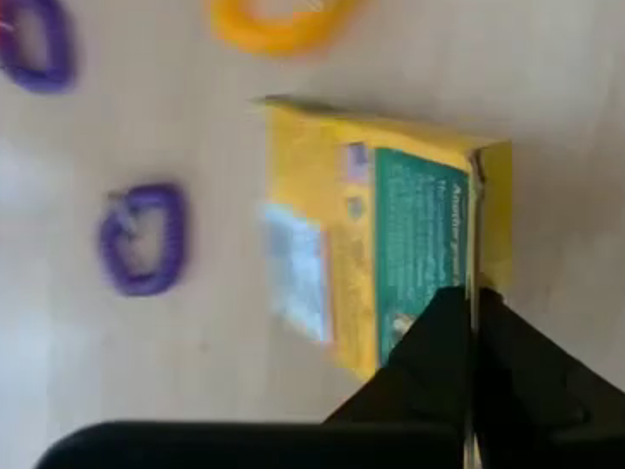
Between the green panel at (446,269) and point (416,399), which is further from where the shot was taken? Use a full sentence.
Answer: Between point (416,399) and the green panel at (446,269), the one lying at greater depth is the green panel at (446,269).
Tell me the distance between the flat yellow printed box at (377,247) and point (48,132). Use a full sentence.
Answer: As the crow flies, the flat yellow printed box at (377,247) to point (48,132) is 5.7 inches.
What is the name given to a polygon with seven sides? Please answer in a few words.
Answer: A heptagon
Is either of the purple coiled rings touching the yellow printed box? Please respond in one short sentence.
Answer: No, neither purple ring is touching the box.
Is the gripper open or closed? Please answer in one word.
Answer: Closed
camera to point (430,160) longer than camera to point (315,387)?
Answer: Nope.
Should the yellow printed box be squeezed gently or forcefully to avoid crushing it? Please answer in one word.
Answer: Gently
